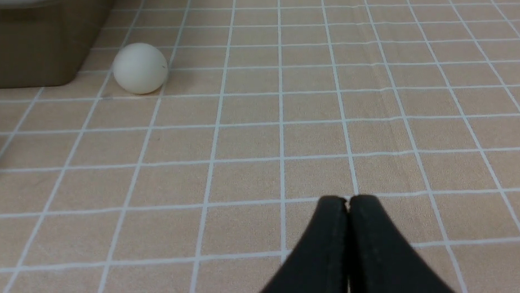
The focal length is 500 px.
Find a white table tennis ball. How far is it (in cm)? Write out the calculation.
Location: (139, 63)
Edge pixels: (140, 43), (140, 93)
Span in pixels = 93 − 43 = 50 px
True span ≈ 4.0 cm
Distance from the camera = focal length × true span / span in pixels = 500 × 4.0 / 50 = 40.0 cm
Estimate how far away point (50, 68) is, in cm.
40.1
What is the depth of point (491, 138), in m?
0.372
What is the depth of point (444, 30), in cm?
50.0
